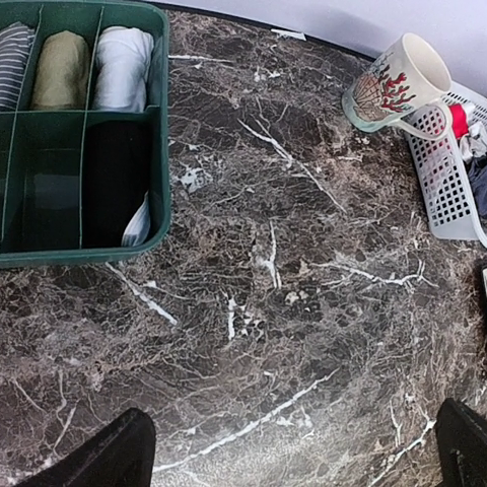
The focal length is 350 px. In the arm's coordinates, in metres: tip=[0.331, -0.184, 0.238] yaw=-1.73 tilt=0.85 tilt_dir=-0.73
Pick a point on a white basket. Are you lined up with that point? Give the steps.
White basket: at (454, 220)
Where the gripper would land, going straight down: (160, 366)
Gap right in the picture ≈ 0.357 m
Gap up in the picture ≈ 0.175 m
Picture right, in the arm's axes = (cos(yaw), sin(yaw)) = (cos(-1.73), sin(-1.73)) = (-0.159, -0.987)
Picture up, in the arm's axes = (-sin(yaw), cos(yaw)) = (0.987, -0.159)
Move = gap right * picture right + gap up * picture up = 0.357 * (-0.159, -0.987) + 0.175 * (0.987, -0.159) = (0.116, -0.380) m
New position = tip + move = (0.331, -0.184) + (0.116, -0.380) = (0.447, -0.564) m
Distance to move = sqrt(0.116^2 + (-0.380)^2) = 0.397 m
Lined up (within 0.02 m)? 0.397 >= 0.02, so no
